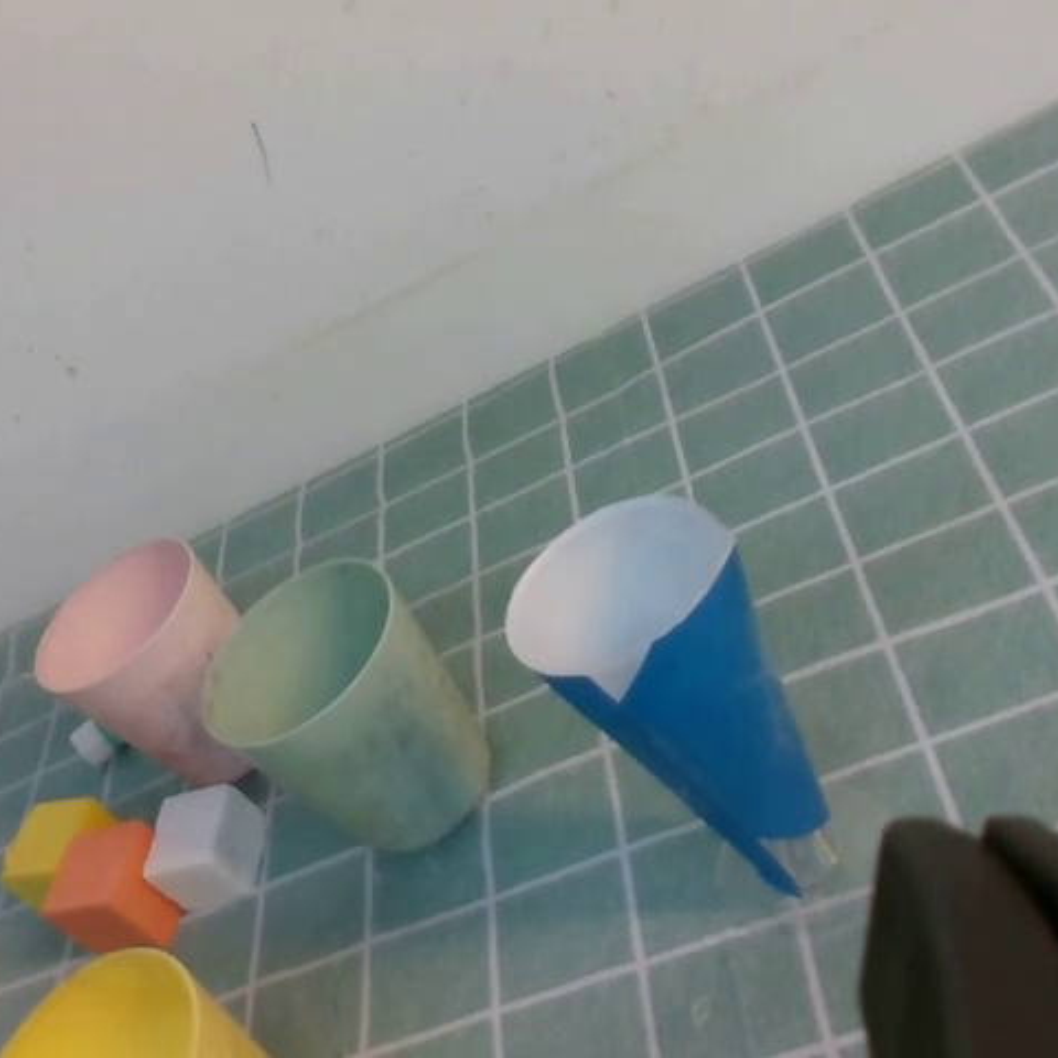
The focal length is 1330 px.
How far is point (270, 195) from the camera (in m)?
0.609
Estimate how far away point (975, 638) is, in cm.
41.9
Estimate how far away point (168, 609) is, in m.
0.569
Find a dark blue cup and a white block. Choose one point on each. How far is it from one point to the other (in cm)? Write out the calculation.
Dark blue cup: at (686, 664), depth: about 31.2 cm
White block: at (206, 843), depth: about 49.9 cm
Difference across the image: about 16.6 cm
Depth difference = 49.9 - 31.2 = 18.7 cm
Total distance = sqrt(difference across the image^2 + depth difference^2) = sqrt(16.6^2 + 18.7^2) = 25.0 cm
